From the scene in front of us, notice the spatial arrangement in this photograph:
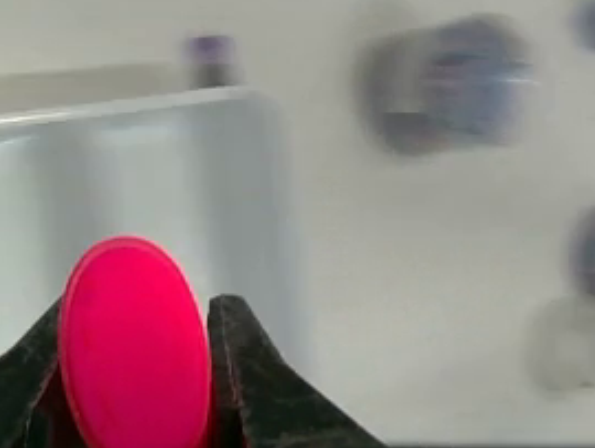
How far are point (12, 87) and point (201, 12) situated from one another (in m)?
0.089

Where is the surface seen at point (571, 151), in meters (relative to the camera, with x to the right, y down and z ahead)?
(0.153, -0.041, 0.509)

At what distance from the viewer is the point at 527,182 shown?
48.3 cm

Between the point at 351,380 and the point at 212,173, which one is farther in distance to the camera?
the point at 351,380

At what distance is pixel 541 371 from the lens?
1.611 feet

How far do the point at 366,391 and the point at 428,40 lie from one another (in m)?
0.159

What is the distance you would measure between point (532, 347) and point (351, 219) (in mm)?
150

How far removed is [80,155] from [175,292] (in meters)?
0.215

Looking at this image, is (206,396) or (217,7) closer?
(206,396)

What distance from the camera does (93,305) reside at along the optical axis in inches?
3.87

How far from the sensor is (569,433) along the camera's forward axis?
0.508 m

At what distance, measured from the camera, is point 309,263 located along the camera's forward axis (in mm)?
381

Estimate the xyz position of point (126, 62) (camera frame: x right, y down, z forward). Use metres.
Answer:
(-0.065, -0.061, 0.321)

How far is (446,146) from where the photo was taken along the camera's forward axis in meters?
0.425

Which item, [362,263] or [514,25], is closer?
[362,263]

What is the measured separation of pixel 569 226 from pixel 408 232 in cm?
13.2

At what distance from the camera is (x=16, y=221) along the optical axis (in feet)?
0.943

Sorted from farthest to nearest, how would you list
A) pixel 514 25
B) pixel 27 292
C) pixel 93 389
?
pixel 514 25 > pixel 27 292 > pixel 93 389

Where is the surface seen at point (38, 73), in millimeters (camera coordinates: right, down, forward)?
(-92, -53, 297)

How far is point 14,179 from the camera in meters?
0.287

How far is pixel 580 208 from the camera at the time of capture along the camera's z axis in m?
0.515

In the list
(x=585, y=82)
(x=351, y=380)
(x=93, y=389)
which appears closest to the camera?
(x=93, y=389)

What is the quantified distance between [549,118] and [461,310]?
126 millimetres
